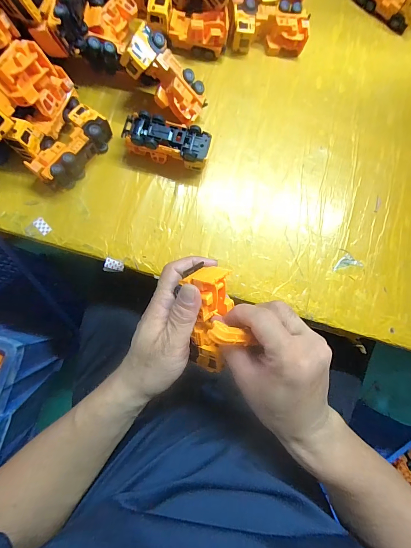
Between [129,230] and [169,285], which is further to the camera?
[129,230]

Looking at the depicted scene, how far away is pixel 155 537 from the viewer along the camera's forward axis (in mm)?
214

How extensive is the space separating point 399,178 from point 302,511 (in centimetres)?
43.3

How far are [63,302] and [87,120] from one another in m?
0.614

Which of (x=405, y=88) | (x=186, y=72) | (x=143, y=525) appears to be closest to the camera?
(x=143, y=525)

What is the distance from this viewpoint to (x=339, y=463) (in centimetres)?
24.2

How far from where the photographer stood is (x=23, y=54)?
0.286 meters

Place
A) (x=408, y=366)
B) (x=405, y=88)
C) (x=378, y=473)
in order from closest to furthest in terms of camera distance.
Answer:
(x=378, y=473) → (x=405, y=88) → (x=408, y=366)

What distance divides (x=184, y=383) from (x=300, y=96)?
1.442 ft

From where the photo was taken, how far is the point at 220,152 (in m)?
0.377

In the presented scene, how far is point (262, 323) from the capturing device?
22.0cm

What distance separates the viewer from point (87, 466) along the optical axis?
10.82 inches

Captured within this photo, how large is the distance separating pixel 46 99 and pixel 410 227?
495 millimetres

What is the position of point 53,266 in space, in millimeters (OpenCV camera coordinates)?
(-423, -21, 776)

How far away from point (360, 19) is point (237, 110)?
255 mm

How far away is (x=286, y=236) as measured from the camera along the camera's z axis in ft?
1.223

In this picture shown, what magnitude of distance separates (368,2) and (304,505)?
66.6cm

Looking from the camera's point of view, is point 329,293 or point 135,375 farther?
point 329,293

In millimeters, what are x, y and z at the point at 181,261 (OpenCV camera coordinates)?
(-23, -12, 275)

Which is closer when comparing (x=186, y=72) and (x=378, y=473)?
(x=378, y=473)

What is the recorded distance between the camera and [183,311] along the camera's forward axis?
0.240 m

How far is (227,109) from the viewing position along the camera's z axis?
388 millimetres

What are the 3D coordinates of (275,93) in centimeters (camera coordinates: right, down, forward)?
(9.9, -25.7, 39.7)
